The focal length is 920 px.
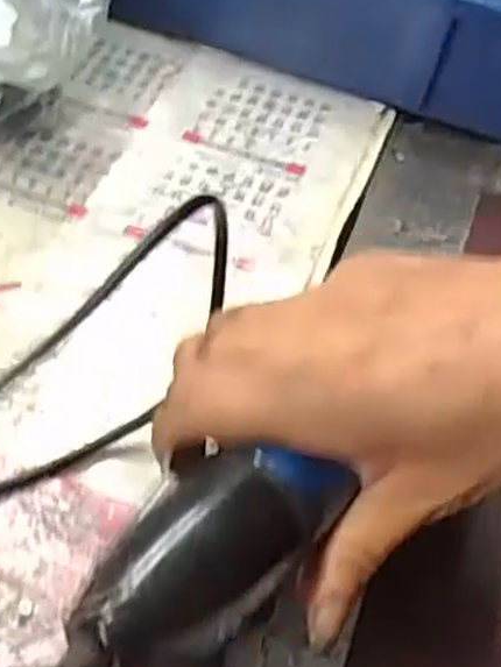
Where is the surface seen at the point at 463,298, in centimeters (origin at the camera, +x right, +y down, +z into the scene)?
(5.9, -0.9, 26.9)

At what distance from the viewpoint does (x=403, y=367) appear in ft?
0.819

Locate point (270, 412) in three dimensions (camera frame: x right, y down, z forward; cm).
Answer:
(0.5, 2.2, 24.9)

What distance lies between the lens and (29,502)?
12.55 inches

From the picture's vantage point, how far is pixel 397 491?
263 mm

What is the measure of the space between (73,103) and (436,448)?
290 millimetres

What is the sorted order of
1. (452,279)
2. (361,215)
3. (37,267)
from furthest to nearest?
(361,215)
(37,267)
(452,279)

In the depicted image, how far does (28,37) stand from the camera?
1.318ft

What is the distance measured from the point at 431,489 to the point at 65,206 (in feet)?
0.752

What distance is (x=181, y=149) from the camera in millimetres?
454

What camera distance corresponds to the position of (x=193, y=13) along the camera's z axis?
0.498 metres

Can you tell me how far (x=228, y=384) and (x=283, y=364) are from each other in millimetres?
16

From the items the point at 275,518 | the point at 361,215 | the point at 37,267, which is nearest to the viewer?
the point at 275,518

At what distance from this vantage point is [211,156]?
0.456 meters

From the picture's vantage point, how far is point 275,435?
252mm

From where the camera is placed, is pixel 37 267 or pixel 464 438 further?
pixel 37 267

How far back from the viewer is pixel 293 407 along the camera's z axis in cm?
24.8

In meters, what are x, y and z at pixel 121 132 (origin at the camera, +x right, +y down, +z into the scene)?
(-0.063, -0.097, 0.453)

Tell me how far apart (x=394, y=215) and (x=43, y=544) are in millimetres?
230

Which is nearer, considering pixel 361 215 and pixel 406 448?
pixel 406 448

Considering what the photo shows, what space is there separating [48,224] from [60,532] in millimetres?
155

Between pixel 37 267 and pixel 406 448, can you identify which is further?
pixel 37 267

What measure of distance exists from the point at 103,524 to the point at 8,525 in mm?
34
